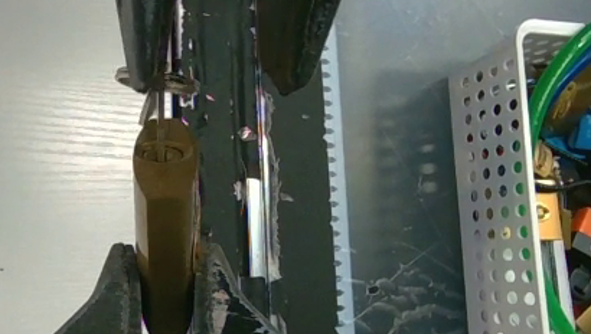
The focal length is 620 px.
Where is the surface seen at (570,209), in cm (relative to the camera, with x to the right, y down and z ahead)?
(20.2, 3.2, 51.4)

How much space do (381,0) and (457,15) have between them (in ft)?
0.241

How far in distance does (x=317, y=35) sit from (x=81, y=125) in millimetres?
333

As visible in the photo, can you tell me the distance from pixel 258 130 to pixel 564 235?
0.811 ft

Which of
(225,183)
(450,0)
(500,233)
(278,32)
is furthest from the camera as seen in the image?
(450,0)

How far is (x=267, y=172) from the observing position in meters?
0.450

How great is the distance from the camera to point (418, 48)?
53.1cm

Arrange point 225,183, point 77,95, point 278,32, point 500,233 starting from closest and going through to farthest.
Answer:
point 278,32 → point 77,95 → point 225,183 → point 500,233

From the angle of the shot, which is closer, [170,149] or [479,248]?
[170,149]

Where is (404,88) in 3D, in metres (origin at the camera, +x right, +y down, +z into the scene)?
(0.082, -0.062, 0.518)

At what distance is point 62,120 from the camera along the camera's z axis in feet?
1.287

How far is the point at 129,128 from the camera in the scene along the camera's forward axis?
412 mm

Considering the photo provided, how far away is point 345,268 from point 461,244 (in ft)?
0.344

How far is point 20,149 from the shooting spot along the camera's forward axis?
1.236 feet

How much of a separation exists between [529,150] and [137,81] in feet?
1.302

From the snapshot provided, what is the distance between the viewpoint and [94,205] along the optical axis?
0.393m

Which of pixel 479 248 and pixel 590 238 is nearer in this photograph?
pixel 479 248

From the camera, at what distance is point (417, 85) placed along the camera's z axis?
52.4 cm

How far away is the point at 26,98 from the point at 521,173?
33.6 cm

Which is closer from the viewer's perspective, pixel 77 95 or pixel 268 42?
pixel 268 42

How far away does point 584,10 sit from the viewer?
62.2cm

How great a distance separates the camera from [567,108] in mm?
531

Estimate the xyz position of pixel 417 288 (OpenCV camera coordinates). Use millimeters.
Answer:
(88, 92, 492)
